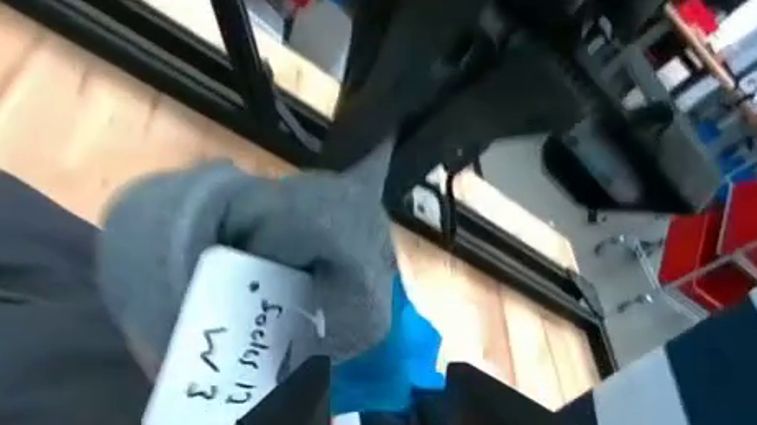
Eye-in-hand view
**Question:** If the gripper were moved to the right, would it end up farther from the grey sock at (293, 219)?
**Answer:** Yes

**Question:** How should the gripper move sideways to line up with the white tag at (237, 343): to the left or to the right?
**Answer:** Left

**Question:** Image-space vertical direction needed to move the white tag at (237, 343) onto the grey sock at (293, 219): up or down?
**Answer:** Up

